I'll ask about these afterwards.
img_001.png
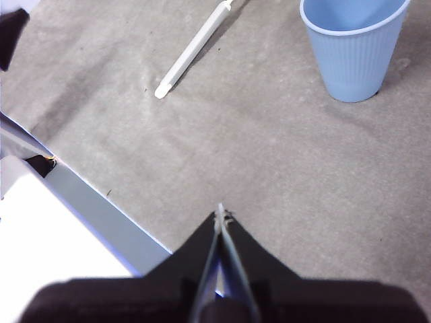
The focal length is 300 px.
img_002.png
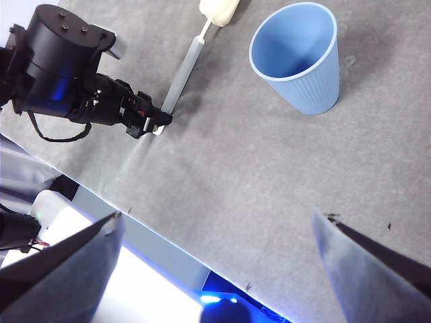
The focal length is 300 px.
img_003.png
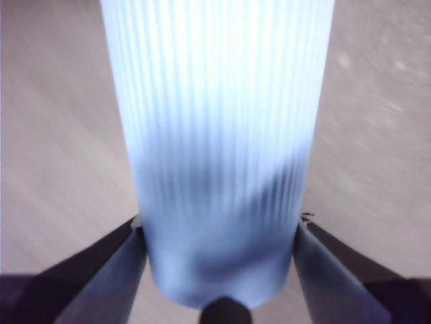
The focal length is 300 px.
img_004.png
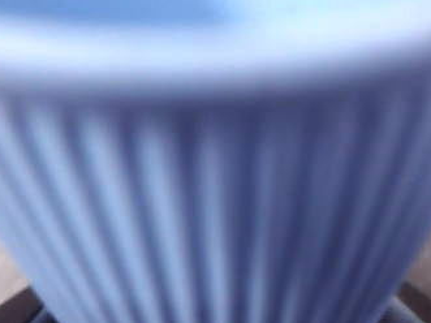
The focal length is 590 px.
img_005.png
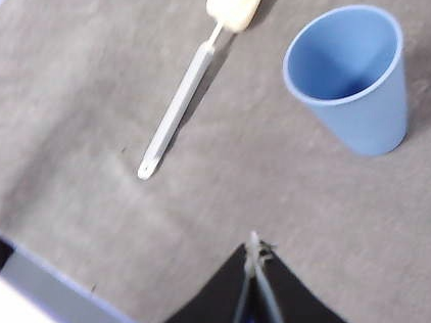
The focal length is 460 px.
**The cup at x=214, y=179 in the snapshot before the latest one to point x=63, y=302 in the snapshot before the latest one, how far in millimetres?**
36 mm.

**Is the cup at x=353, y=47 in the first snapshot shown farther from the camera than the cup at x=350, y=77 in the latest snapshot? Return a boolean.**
False

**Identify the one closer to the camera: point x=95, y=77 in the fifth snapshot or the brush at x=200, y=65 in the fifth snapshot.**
The brush at x=200, y=65 in the fifth snapshot.

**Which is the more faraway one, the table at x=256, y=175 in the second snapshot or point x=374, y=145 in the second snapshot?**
The table at x=256, y=175 in the second snapshot.

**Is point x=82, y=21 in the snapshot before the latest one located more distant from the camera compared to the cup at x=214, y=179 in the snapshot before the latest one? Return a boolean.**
True

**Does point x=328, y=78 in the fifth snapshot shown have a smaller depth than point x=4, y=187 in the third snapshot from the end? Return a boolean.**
False

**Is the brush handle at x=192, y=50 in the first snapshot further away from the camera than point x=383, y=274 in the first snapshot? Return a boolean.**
True

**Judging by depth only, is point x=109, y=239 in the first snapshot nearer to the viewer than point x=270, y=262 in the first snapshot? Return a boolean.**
False

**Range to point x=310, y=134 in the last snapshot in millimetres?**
421 mm.

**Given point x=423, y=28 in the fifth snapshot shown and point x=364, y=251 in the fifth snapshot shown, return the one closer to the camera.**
Point x=364, y=251 in the fifth snapshot shown.

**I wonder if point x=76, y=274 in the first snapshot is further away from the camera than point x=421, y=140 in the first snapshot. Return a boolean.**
True

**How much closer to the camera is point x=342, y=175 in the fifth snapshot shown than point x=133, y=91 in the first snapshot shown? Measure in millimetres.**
60 mm.

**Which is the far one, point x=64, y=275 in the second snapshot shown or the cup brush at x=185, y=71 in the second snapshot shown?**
The cup brush at x=185, y=71 in the second snapshot shown.

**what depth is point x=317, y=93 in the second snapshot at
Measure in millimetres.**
304 mm.

